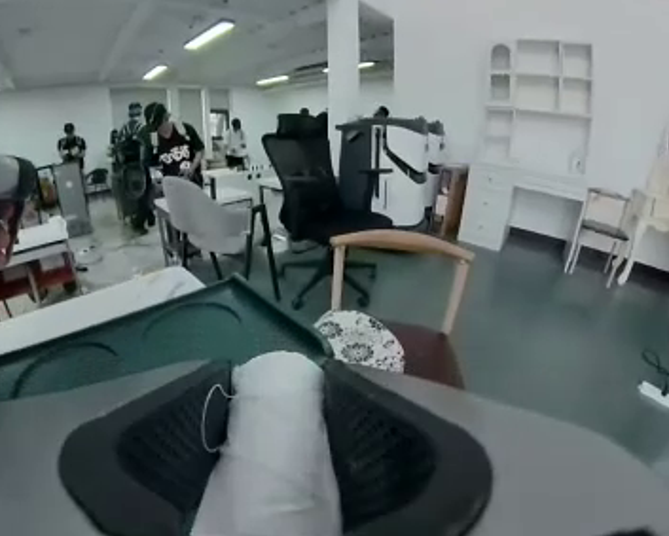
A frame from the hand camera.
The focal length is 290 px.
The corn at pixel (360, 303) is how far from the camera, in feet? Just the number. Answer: No corn visible
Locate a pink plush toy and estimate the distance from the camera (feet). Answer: Not in frame
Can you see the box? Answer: Yes
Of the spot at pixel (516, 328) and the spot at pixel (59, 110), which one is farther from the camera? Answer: spot at pixel (59, 110)
